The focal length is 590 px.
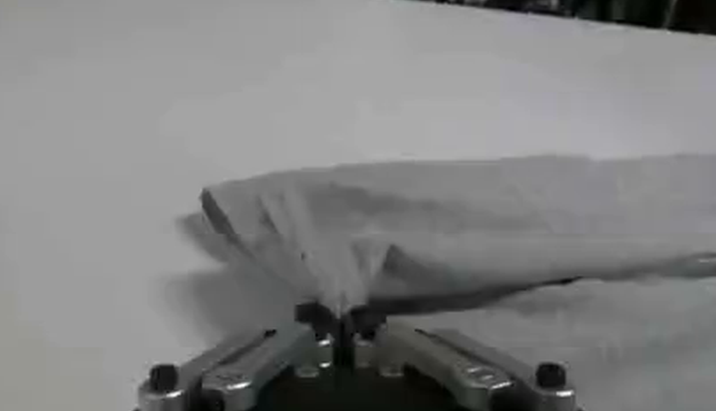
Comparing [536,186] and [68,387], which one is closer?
[68,387]

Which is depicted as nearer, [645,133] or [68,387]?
[68,387]

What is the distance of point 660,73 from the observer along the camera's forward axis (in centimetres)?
60.8

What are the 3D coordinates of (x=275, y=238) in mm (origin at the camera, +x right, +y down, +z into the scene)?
(-35, 13, 245)

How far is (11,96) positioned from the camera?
305mm

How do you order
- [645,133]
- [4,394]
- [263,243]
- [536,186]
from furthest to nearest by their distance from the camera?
1. [645,133]
2. [536,186]
3. [263,243]
4. [4,394]

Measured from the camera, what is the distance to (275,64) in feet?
1.37

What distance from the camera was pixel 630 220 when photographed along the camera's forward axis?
340 millimetres

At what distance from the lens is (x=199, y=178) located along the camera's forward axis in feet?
0.95

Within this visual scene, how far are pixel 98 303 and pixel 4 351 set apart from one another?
0.115 feet

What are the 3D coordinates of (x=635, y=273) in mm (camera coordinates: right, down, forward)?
(131, 32, 295)

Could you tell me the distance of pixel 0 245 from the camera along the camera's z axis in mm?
222

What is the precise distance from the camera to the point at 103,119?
1.012 feet

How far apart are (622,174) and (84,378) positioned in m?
0.33

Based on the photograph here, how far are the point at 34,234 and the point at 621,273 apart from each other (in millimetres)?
265

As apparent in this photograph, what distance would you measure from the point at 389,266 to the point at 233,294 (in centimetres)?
6.3

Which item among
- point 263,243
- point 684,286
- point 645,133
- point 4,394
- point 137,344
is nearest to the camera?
point 4,394

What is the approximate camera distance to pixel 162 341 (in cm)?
20.7

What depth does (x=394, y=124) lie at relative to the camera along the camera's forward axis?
0.38 metres

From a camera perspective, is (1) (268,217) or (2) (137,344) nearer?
(2) (137,344)

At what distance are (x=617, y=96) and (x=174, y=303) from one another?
443mm

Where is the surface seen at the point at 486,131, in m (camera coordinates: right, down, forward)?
(0.086, -0.051, 0.405)

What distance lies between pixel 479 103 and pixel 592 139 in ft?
0.28
